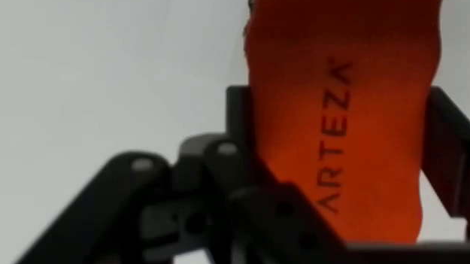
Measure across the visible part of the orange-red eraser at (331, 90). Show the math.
Actual span ~ 4.9 cm
Edges: (249, 84), (427, 97)
Apparent span = sqrt((427 - 249)**2 + (97 - 84)**2) = 178 px
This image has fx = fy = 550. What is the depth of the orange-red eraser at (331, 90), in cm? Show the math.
Distance = focal length * actual span / apparent span = 550 * 4.9 / 178 = 15.1 cm
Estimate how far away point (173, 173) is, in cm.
12.2
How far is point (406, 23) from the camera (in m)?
0.148
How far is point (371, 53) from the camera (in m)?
0.149
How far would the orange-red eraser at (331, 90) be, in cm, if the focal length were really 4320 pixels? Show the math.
Distance = focal length * actual span / apparent span = 4320 * 4.9 / 178 = 118.9 cm
